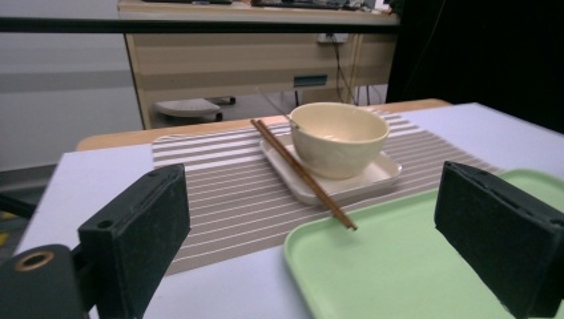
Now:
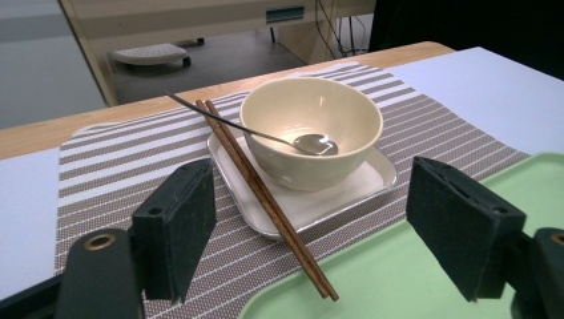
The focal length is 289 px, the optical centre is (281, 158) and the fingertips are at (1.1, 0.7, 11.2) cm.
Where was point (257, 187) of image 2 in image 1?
[298, 168]
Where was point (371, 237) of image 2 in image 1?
[382, 202]
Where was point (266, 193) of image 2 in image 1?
[305, 171]
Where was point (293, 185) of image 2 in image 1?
[324, 171]
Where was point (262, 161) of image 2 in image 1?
[304, 152]
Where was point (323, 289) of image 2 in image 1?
[347, 222]
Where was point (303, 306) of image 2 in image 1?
[331, 240]
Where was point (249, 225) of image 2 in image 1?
[292, 192]
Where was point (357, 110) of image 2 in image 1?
[370, 125]
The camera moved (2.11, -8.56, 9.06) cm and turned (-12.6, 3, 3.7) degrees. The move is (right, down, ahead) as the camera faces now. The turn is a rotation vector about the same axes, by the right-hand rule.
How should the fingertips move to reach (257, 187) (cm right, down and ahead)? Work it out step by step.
In image 1: (298, 168)
Lens distortion: small
Corrected for the turn = (298, 168) rotated by (12.6, -3, -3.7) degrees = (281, 103)
Parallax in y = 103 - 187 = -84 px
Pixels from centre = 103 - 158 = -55 px
Depth = (focal length · move down - pixels from centre · move ahead) / parallax = (289 · (-8.56) - (-55) · 9.06) / (-84) = (-2473.84 - (-498.3)) / (-84) = -1975.54 / (-84) = 23.5 cm
Right of the camera = (x - centre x) · depth / focal length = (257 - 281) · 23.5 / 289 = -2.0 cm
Down from the camera = (y - centre y) · depth / focal length = (187 - 158) · 23.5 / 289 = 2.4 cm
Offset = (right, down, depth) - fingertips = (-2.0, 2.4, 23.5) - (1.1, 0.7, 11.2) = (-3.1, 1.7, 12.3) cm
Is that point where the fingertips would close? no
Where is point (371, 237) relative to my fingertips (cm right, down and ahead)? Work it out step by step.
In image 1: (382, 202)
Lens distortion: small
Corrected for the turn = (382, 202) rotated by (12.6, -3, -3.7) degrees = (365, 132)
Parallax in y = 132 - 237 = -105 px
Pixels from centre = 132 - 158 = -26 px
Depth = (focal length · move down - pixels from centre · move ahead) / parallax = (289 · (-8.56) - (-26) · 9.06) / (-105) = (-2473.84 - (-235.56)) / (-105) = -2238.28 / (-105) = 21.3 cm
Right of the camera = (x - centre x) · depth / focal length = (371 - 281) · 21.3 / 289 = 6.6 cm
Down from the camera = (y - centre y) · depth / focal length = (237 - 158) · 21.3 / 289 = 5.8 cm
Offset = (right, down, depth) - fingertips = (6.6, 5.8, 21.3) - (1.1, 0.7, 11.2) = (5.5, 5.1, 10.1) cm
Is that point where the fingertips would close? no
